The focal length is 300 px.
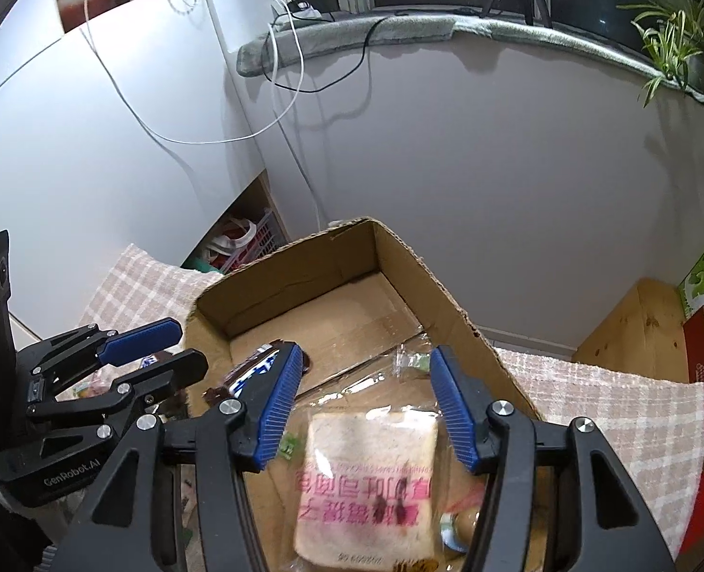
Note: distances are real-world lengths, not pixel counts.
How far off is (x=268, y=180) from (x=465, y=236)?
514 mm

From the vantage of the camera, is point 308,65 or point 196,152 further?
point 196,152

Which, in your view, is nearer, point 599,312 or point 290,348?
point 290,348

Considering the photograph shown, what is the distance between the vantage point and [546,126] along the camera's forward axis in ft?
1.127

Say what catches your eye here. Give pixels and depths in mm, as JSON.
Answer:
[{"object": "wrapped bread slice", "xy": [367, 490], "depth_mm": 130}]

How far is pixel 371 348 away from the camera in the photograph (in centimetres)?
22.1

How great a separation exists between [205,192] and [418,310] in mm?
529

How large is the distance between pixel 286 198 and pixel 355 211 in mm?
203

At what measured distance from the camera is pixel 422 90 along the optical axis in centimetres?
39.5

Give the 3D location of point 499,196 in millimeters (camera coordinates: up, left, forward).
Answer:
(169, -279, 491)

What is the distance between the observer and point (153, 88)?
33.9 cm

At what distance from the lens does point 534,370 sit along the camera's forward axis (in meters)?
0.190

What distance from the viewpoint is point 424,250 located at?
69.9 cm

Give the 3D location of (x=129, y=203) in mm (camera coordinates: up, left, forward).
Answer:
(138, 386, 388)

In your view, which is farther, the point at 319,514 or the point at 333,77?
the point at 333,77

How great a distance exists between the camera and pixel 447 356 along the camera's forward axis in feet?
0.343

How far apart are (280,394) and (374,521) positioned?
100 mm

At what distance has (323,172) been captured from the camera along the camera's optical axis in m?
0.629
